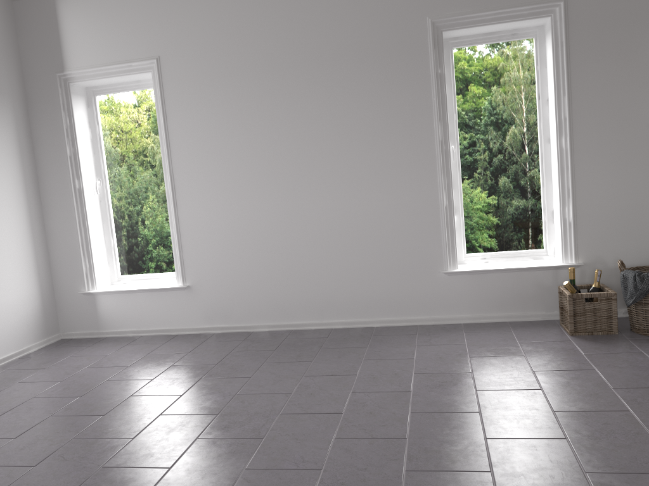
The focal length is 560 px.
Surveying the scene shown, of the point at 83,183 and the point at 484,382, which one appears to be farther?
the point at 83,183

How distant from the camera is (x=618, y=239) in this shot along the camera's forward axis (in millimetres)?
3676

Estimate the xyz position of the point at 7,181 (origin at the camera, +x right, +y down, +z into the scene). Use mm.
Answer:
(-2309, -451, 4100)

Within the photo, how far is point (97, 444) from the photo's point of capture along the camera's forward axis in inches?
97.7

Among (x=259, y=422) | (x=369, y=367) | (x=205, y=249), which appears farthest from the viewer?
(x=205, y=249)

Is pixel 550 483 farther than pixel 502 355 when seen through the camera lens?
No

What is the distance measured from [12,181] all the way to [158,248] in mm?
1152

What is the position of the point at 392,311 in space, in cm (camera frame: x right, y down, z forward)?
(49, 49, 401)

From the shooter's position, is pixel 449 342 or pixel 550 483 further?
pixel 449 342

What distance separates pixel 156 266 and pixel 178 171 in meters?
0.89

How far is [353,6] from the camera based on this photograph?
381 centimetres

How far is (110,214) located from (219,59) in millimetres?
1588

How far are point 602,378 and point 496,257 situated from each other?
58.3 inches

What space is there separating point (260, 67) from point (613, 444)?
3.15 m

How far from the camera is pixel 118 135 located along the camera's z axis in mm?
4537

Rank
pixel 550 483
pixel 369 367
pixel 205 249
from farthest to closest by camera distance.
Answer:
pixel 205 249
pixel 369 367
pixel 550 483

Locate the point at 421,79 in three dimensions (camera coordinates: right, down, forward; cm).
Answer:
(66, -110, 378)

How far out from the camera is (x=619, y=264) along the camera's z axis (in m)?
3.39

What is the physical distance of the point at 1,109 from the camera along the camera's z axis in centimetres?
409

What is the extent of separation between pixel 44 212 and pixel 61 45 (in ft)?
4.23

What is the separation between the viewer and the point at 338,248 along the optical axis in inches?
159

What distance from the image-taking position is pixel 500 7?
364 centimetres

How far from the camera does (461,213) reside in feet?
13.4
